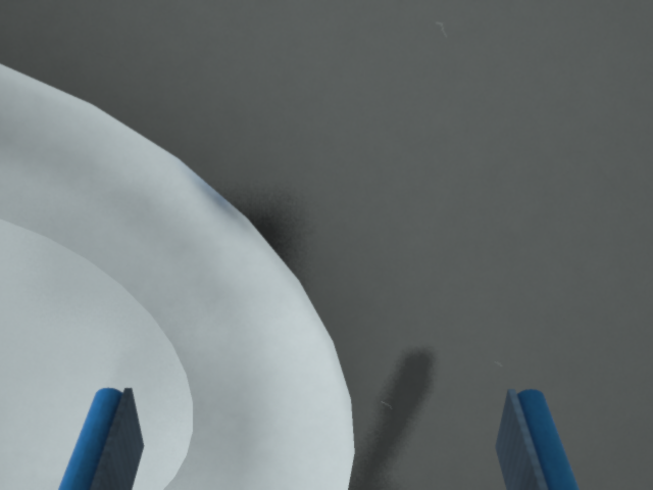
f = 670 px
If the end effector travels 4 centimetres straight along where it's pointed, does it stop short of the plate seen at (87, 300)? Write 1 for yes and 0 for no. 1
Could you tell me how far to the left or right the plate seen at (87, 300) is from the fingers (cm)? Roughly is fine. left 7 centimetres
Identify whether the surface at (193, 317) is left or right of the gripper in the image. left
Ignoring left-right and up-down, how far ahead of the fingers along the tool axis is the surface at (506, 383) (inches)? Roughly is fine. 2 inches
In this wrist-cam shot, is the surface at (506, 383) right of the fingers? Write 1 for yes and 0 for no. 1
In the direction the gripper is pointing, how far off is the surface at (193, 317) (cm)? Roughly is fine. 5 centimetres
